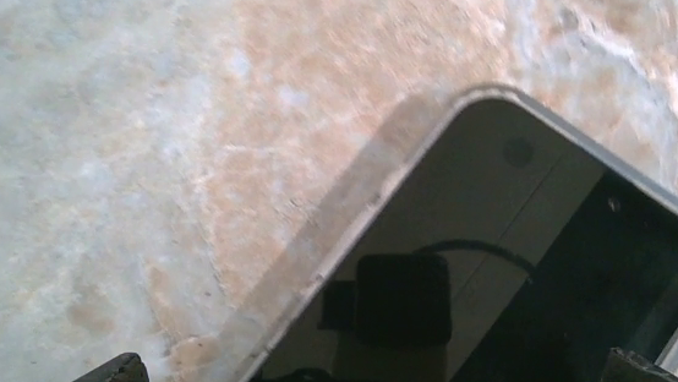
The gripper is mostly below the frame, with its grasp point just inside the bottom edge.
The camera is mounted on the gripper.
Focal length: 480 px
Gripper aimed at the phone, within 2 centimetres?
no
